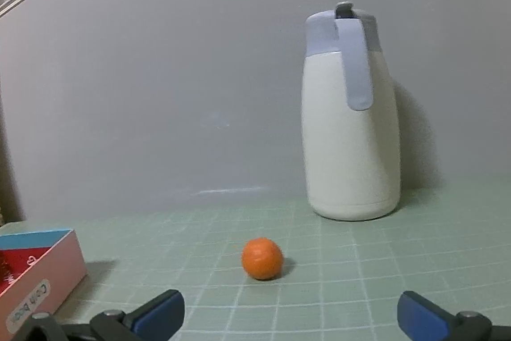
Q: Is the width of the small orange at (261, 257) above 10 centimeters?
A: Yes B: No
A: B
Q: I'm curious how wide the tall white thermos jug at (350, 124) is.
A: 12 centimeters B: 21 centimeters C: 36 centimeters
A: A
